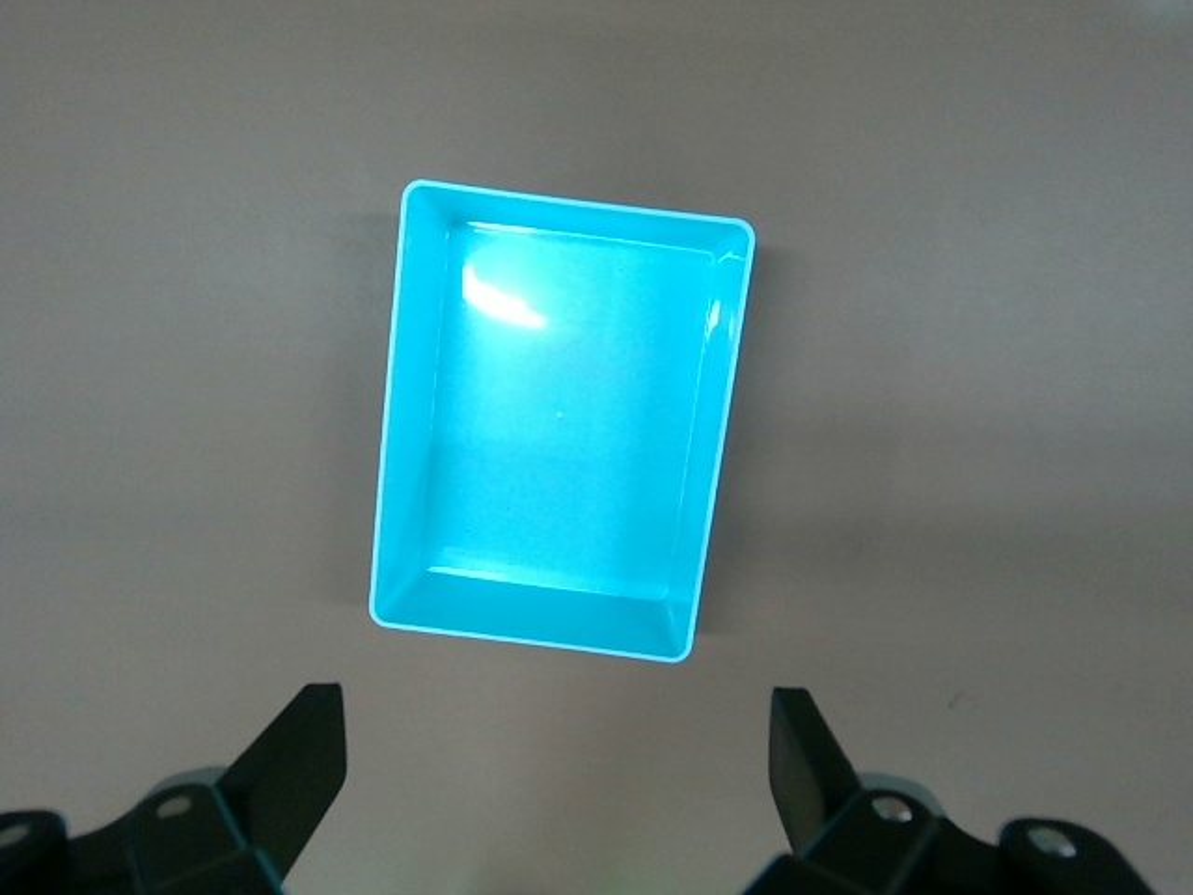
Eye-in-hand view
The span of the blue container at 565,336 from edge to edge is 24.3cm.
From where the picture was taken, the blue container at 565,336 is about 59.6cm away.
